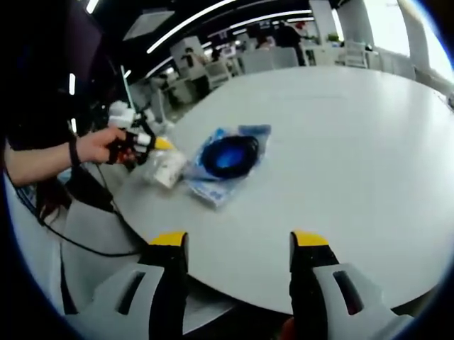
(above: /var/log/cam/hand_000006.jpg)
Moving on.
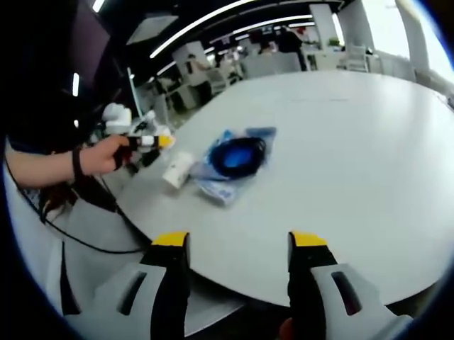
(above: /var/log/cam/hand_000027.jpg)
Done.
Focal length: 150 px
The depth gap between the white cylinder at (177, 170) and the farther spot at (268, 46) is 1.845 m.
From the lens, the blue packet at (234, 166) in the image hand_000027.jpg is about 0.297 m away.
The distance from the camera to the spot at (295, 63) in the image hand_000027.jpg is 0.890 m.
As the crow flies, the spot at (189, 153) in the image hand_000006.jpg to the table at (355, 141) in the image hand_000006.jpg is 0.428 m.
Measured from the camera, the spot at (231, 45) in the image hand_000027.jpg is 2.816 m away.
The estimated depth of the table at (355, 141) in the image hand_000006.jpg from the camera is 0.243 m.
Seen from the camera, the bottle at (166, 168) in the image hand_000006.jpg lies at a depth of 0.303 m.
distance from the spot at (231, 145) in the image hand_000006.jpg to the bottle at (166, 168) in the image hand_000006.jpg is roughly 0.150 m
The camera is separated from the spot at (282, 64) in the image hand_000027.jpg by 0.945 m.
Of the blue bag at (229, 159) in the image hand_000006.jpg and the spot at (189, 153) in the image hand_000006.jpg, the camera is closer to the blue bag at (229, 159) in the image hand_000006.jpg.
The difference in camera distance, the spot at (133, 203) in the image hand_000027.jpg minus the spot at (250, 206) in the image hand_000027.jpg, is 0.128 m.
